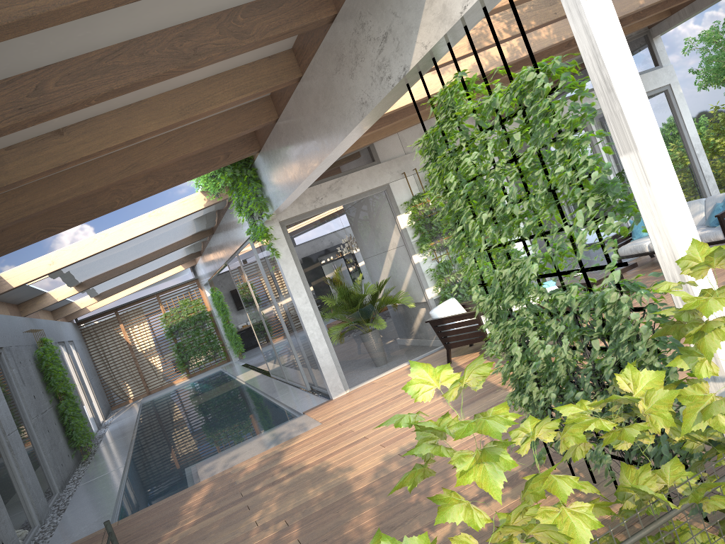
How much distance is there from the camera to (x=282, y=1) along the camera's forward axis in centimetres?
426

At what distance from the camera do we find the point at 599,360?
3250mm

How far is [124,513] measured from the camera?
7.57 m

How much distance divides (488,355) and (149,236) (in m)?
8.15

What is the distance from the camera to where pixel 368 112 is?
4.45 meters

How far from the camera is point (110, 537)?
11.3ft

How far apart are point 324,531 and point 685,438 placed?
3.25m

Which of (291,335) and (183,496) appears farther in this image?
(291,335)

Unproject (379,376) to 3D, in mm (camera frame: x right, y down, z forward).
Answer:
(245, 1536, 9237)

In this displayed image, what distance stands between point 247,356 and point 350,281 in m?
12.6

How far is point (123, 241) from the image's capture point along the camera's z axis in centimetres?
953

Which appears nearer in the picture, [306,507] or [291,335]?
[306,507]

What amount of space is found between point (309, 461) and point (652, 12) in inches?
331

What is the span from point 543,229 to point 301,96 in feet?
10.2

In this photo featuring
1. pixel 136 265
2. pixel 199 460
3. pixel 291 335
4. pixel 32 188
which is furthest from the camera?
pixel 136 265

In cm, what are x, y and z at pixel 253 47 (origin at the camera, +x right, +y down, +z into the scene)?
(-74, -152, 427)

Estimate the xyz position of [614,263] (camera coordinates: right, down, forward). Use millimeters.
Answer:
(1105, -36, 2756)

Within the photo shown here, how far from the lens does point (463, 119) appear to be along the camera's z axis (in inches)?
137

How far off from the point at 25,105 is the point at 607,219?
130 inches

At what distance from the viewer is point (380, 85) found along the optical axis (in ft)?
13.6

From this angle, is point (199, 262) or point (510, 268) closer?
point (510, 268)

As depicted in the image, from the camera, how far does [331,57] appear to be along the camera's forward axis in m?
4.69

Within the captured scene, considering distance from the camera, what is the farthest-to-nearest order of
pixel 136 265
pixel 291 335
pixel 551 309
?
pixel 136 265, pixel 291 335, pixel 551 309
